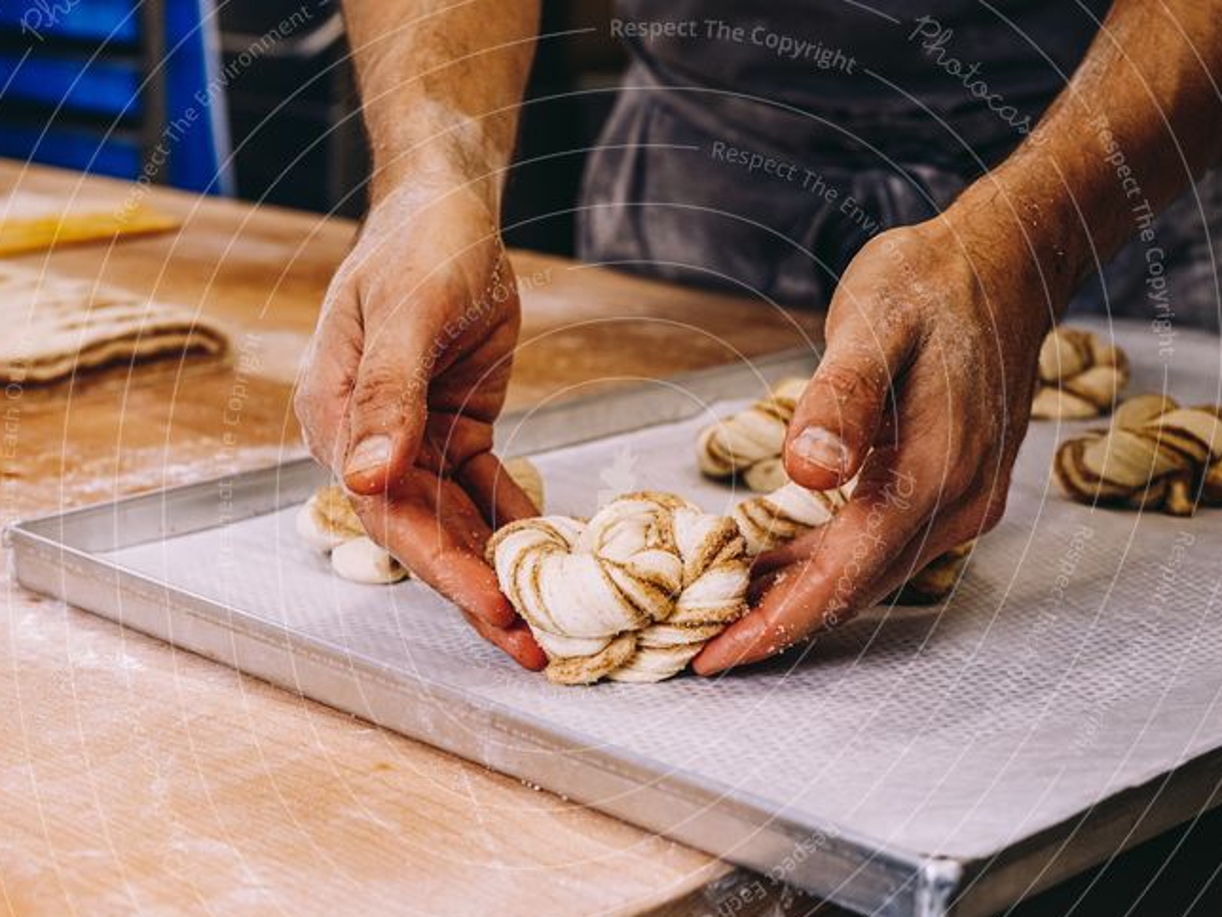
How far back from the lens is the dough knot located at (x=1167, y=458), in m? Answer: 1.112 metres or so.
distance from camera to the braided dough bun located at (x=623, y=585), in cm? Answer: 89.4 centimetres from the camera.
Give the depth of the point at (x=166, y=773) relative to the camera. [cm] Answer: It's about 85.3 centimetres away.
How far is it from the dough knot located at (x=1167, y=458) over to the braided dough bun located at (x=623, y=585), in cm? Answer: ~32.5 centimetres
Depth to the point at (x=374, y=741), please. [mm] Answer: Roughly 883 millimetres.
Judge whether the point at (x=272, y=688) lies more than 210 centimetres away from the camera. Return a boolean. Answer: false
